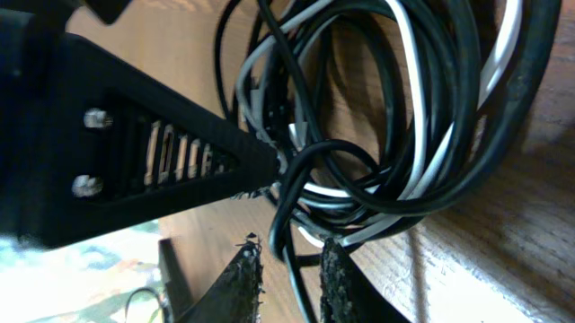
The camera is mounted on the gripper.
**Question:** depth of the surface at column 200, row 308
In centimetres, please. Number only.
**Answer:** 6.0

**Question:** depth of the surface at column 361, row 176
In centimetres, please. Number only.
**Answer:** 12.6

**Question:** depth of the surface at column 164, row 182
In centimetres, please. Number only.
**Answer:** 9.7

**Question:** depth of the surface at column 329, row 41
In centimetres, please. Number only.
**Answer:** 13.8

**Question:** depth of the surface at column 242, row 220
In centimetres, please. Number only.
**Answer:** 24.2

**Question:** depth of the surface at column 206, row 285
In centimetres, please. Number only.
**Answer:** 35.1

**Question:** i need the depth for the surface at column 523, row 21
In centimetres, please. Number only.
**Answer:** 7.3

